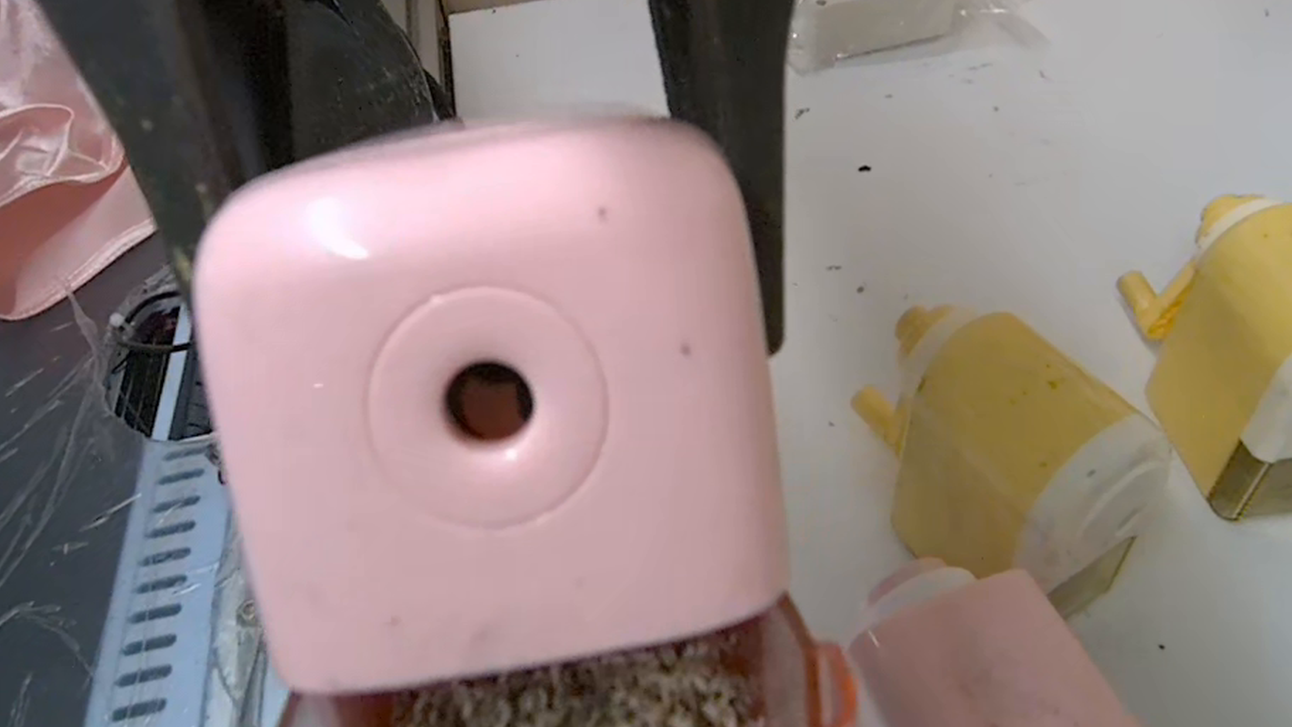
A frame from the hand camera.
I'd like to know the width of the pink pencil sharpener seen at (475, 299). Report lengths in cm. 5.0 centimeters or so.
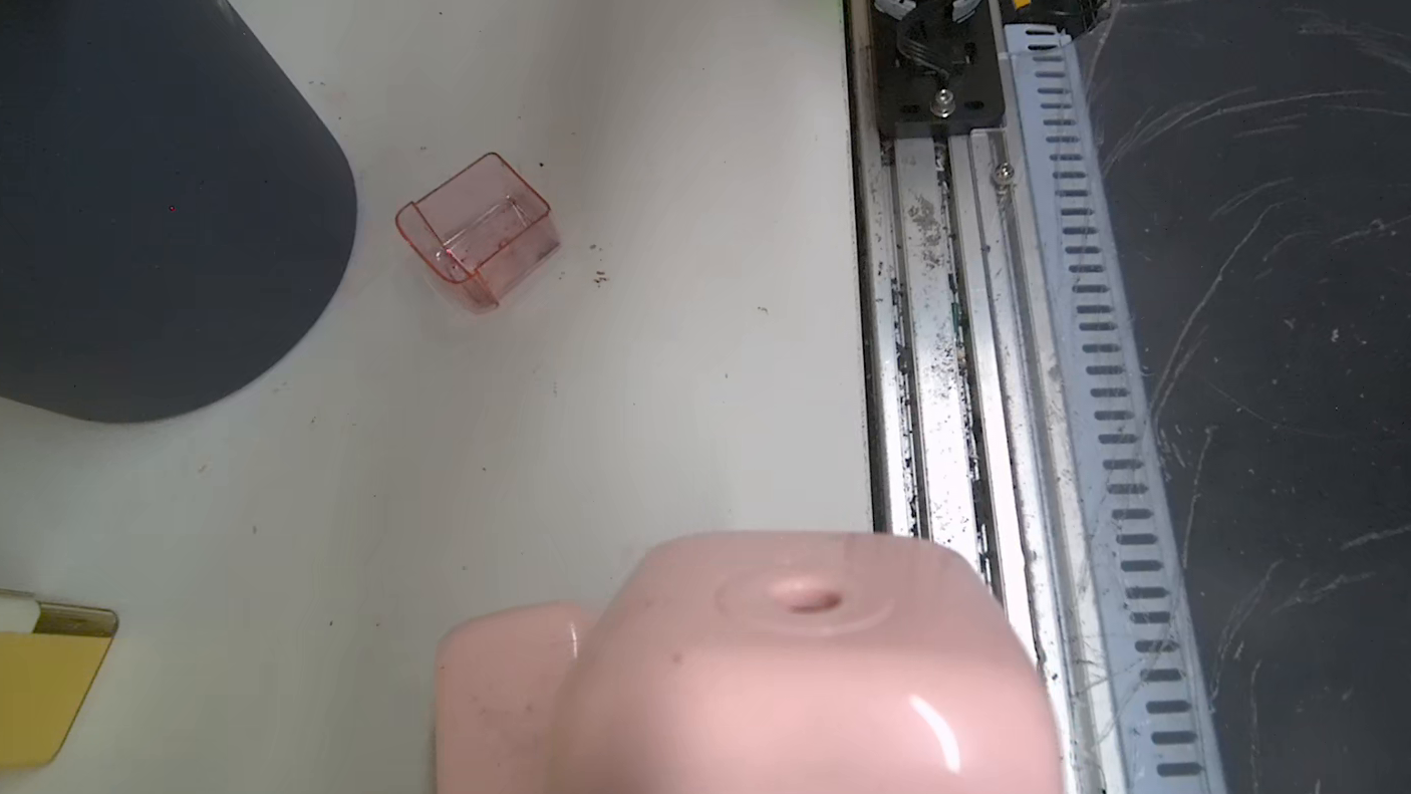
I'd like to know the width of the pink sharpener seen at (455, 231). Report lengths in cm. 6.7 centimeters or so.
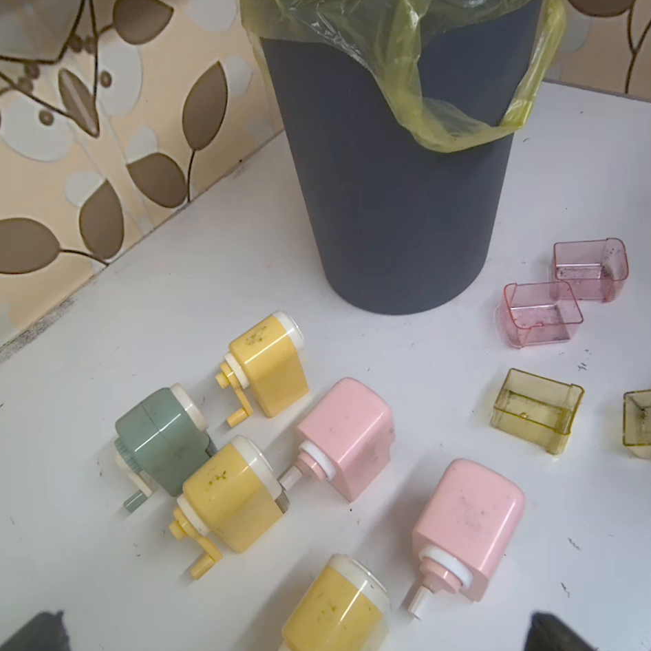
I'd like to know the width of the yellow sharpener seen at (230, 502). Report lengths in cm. 7.7 centimeters or so.
